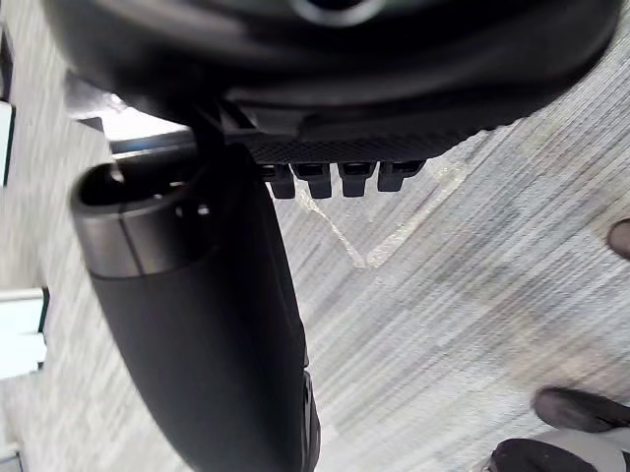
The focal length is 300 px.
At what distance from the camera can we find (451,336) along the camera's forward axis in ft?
1.958

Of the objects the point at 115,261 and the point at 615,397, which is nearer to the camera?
the point at 115,261

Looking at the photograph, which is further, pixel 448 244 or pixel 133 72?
pixel 448 244

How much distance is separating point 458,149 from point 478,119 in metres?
0.598

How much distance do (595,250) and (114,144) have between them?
0.632 m

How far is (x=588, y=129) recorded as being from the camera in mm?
473

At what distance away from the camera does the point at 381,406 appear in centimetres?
68.9

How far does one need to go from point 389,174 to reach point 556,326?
0.562 m

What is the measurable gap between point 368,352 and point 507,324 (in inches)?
11.81

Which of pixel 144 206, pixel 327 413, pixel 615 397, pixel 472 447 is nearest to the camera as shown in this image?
pixel 144 206

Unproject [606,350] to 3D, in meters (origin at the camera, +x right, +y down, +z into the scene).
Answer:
(0.455, 0.179, 0.465)

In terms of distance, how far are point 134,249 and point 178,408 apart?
0.032m

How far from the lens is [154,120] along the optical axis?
2.11 inches

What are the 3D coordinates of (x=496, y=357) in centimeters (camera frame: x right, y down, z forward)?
(32.7, 22.2, 55.4)

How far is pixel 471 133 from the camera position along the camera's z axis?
0.061 m

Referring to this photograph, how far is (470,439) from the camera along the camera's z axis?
58.4 centimetres

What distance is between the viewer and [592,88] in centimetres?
46.9

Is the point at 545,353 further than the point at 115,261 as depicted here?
Yes

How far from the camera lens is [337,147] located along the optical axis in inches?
2.66

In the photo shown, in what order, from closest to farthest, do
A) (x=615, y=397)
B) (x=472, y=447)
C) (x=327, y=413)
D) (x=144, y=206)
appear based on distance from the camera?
(x=144, y=206), (x=615, y=397), (x=472, y=447), (x=327, y=413)

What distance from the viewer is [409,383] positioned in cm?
64.9

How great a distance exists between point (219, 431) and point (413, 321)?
0.636m

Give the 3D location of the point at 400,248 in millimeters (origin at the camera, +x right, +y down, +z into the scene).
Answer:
(173, 21, 651)
